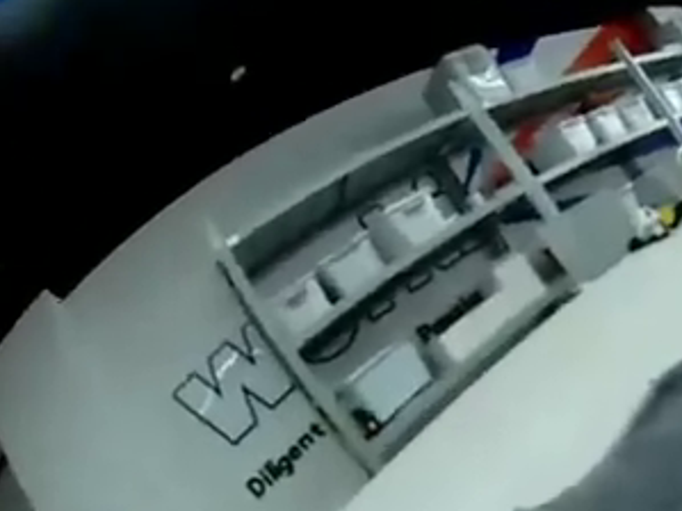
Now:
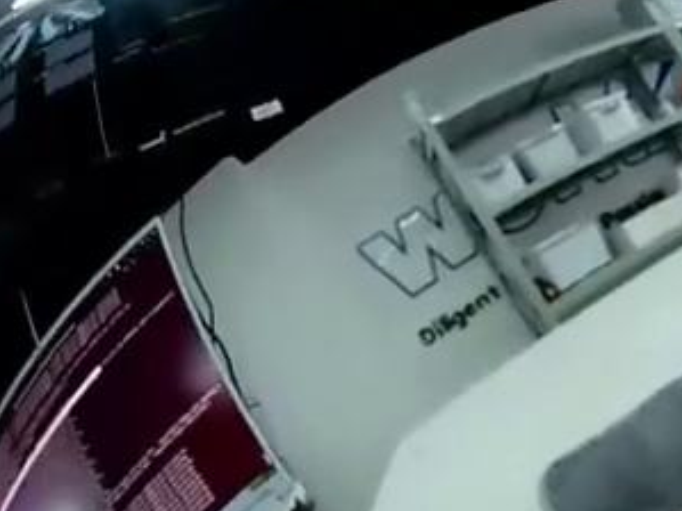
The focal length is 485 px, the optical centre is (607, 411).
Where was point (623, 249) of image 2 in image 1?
[443, 366]
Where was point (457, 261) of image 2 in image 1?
[274, 399]
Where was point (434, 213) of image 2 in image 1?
[245, 346]
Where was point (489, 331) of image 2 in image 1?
[318, 475]
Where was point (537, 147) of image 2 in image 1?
[340, 261]
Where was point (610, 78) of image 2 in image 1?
[417, 175]
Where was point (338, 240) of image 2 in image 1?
[152, 387]
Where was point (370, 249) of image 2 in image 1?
[186, 395]
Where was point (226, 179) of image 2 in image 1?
[43, 318]
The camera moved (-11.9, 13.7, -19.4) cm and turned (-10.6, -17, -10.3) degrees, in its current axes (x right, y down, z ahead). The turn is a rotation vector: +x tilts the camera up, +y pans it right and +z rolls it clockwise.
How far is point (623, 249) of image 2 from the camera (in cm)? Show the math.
In image 1: (443, 366)
Lens distortion: too large to triangulate
Depth ≈ 259.2 cm
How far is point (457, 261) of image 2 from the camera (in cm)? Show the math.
In image 1: (274, 399)
Lens distortion: too large to triangulate
Depth ≈ 259.3 cm
